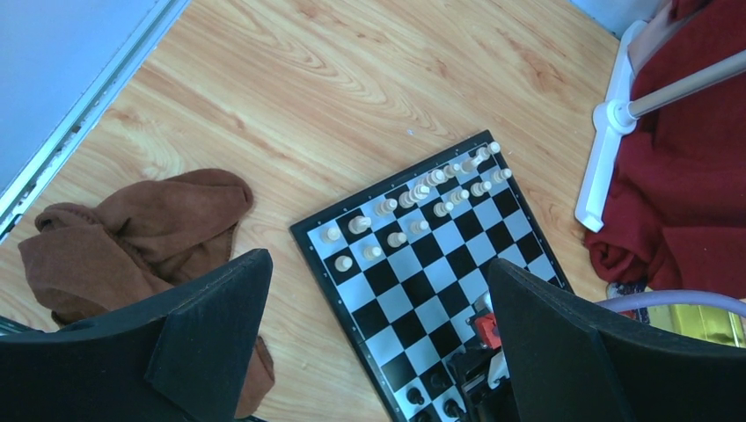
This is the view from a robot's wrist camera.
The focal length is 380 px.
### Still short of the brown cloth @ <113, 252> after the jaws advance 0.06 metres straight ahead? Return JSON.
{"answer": true}

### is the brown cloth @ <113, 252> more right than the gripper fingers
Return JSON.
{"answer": false}

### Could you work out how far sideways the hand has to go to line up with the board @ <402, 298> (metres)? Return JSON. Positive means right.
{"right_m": 0.023}

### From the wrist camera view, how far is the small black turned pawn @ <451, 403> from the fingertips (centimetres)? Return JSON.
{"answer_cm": 33.0}

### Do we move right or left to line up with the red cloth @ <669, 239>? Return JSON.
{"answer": "right"}

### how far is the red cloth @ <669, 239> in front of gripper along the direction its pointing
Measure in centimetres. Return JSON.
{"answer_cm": 17.8}

